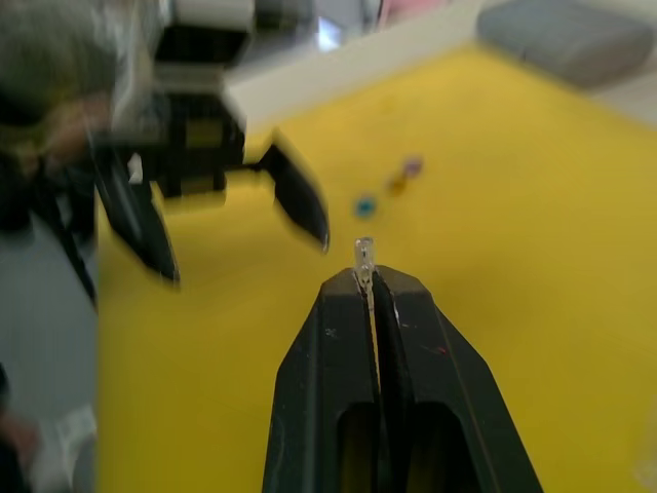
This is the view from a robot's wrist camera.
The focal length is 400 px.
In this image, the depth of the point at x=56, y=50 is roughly 10 inches.
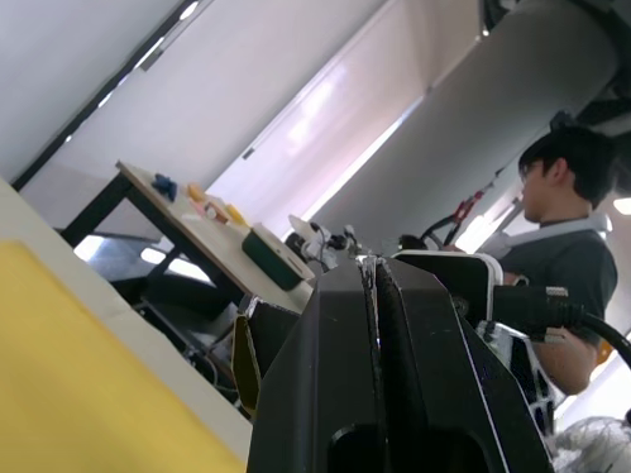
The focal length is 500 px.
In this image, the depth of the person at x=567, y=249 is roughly 41 inches.
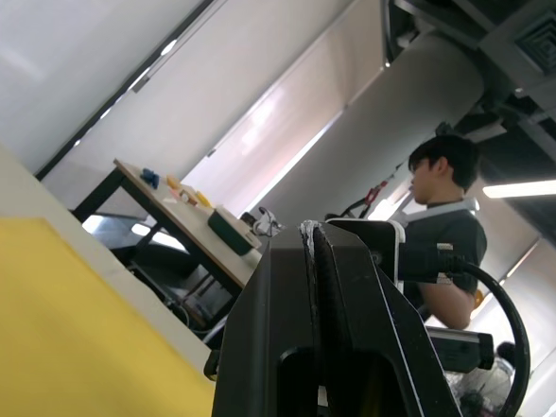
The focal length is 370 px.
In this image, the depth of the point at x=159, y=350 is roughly 20 inches.
